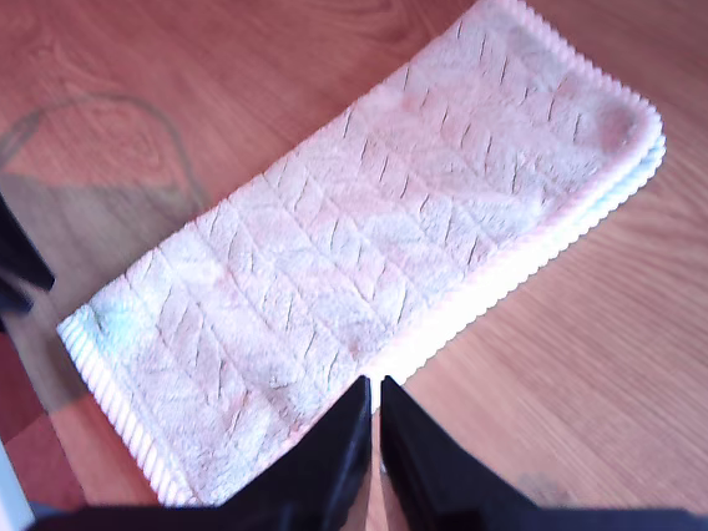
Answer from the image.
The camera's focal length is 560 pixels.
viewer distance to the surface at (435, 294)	24.8 centimetres
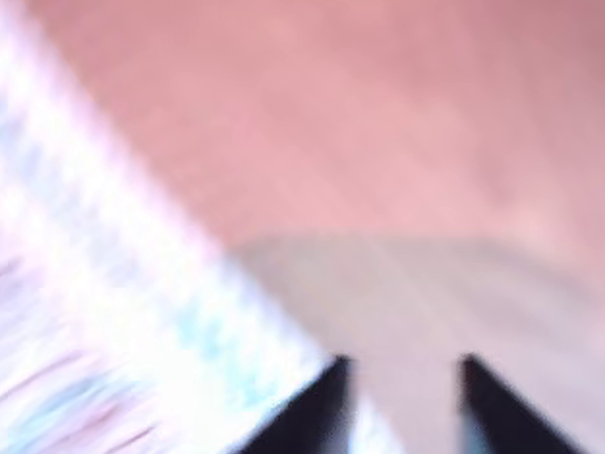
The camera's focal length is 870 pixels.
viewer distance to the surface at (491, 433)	10.3 centimetres
